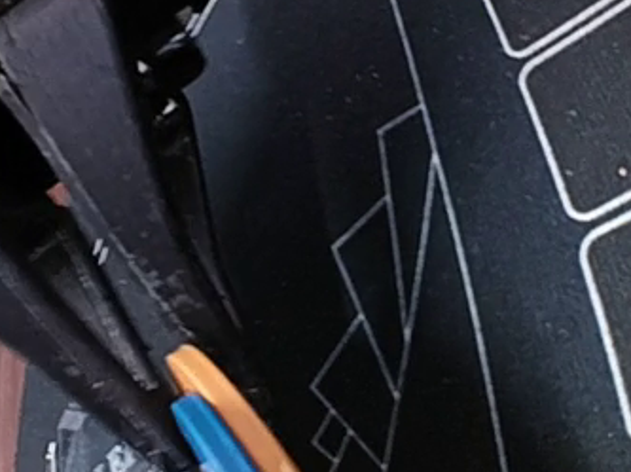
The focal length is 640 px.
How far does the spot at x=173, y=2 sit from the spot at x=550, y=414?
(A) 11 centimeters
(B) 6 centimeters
(A) 11 centimeters
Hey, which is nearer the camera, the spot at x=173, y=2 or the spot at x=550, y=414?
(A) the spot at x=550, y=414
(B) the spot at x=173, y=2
(A) the spot at x=550, y=414
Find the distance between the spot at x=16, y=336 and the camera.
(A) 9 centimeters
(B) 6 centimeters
(A) 9 centimeters
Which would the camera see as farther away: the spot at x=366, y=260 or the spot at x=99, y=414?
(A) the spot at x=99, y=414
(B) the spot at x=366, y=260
(B) the spot at x=366, y=260
